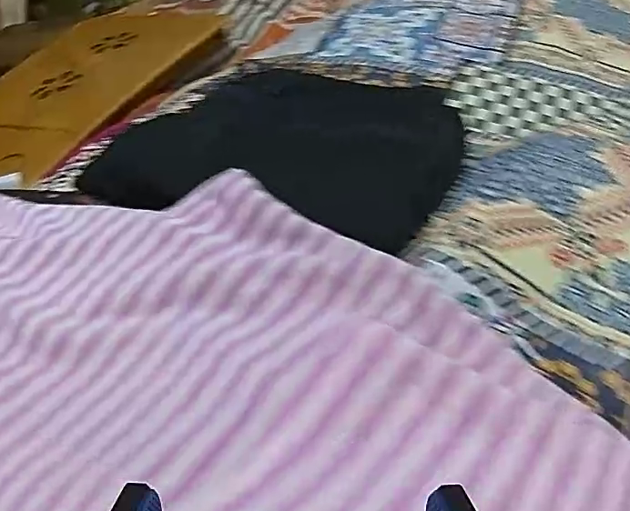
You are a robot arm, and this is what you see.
Question: Who is nearer to the camera, pixel (20,3) or pixel (286,258)?
Answer: Pixel (286,258).

Question: Distance of pixel (12,476) from the lens?
Answer: 19 cm.

Question: How far away from the viewer does pixel (140,320) sit?
Answer: 25 cm.

Question: Give me the depth of pixel (15,503).
Answer: 18 cm.

Question: From the camera, how far is pixel (303,398)?
Answer: 20 cm.

Question: How far is pixel (482,348) from me, looking through this camera?
Answer: 23 cm.

